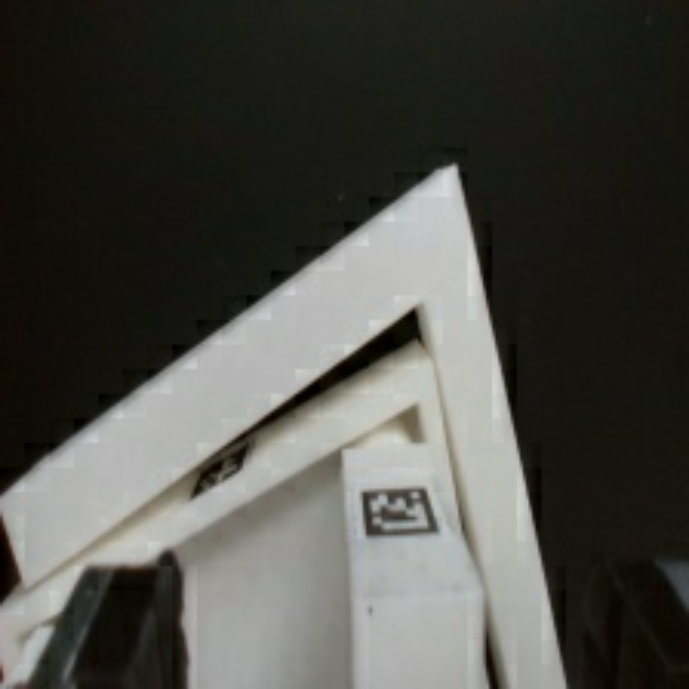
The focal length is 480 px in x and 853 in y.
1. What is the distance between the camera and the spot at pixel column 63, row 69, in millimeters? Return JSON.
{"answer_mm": 184}
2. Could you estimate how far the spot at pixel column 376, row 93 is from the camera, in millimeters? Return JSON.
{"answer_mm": 190}
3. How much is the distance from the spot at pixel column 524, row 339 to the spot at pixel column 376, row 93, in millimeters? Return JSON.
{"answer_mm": 83}
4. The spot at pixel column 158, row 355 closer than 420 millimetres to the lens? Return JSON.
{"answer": true}
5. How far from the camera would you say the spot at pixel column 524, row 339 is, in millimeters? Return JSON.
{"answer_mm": 201}
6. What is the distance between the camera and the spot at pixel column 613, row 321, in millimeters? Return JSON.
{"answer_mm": 202}
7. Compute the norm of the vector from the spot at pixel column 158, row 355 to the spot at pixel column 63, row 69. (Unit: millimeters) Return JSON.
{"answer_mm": 69}
